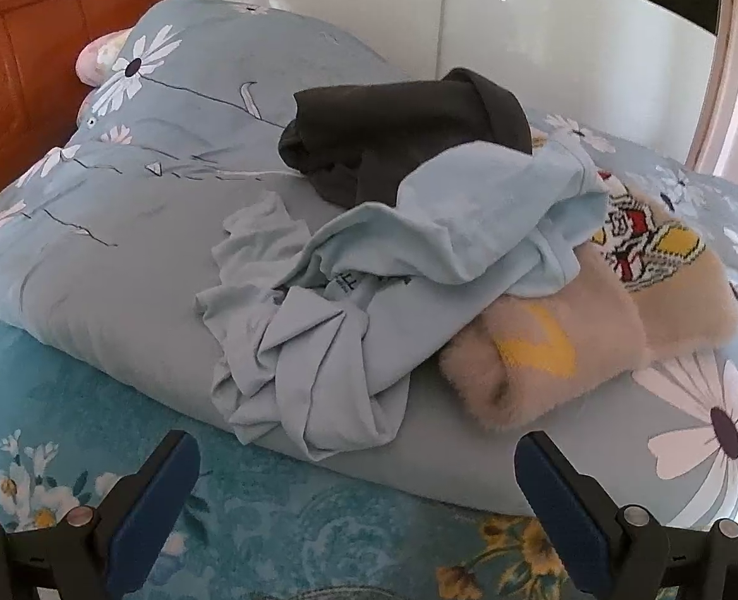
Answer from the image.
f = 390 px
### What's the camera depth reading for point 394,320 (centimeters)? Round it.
21 cm

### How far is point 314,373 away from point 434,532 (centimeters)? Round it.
13 cm

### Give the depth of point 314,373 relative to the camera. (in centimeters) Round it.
21 cm

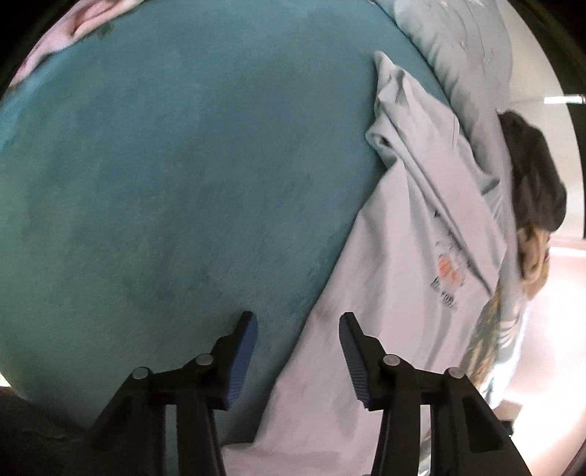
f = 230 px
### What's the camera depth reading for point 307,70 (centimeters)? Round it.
13 cm

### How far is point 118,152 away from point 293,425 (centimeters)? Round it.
22 cm

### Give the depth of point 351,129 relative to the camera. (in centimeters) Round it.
15 cm

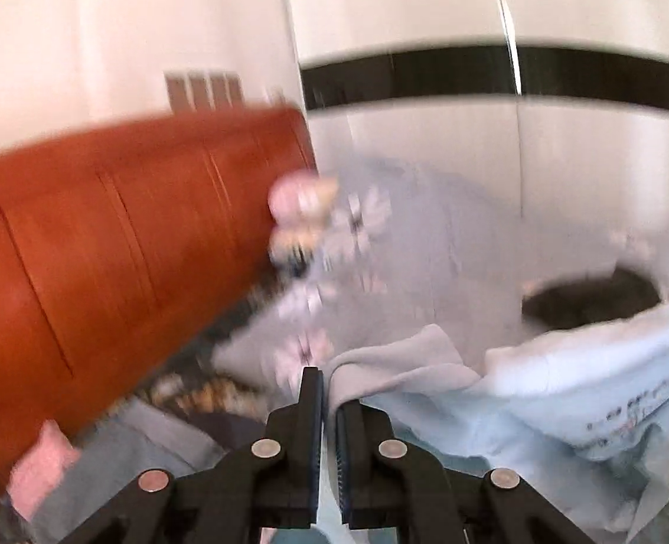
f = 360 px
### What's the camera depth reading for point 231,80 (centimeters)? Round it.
128 cm

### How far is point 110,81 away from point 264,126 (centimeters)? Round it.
59 cm

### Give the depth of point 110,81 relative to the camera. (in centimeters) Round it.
83 cm

